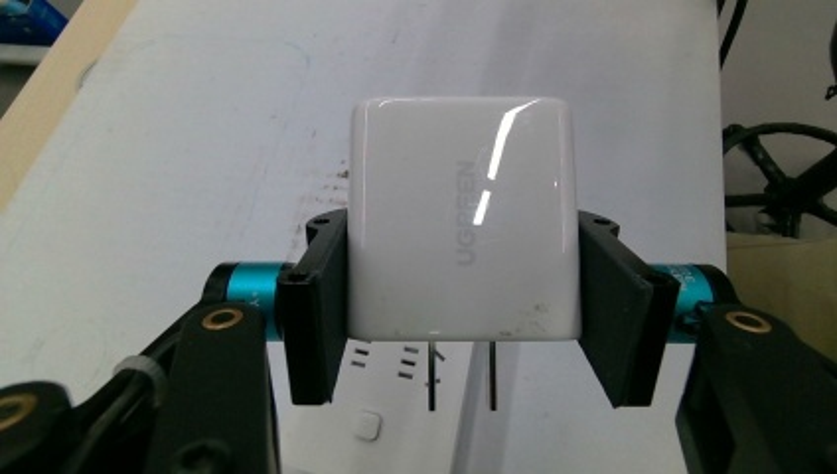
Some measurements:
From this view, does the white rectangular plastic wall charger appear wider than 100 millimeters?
No
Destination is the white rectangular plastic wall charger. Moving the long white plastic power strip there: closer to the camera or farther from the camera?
Closer
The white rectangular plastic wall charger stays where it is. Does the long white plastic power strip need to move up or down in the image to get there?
Up
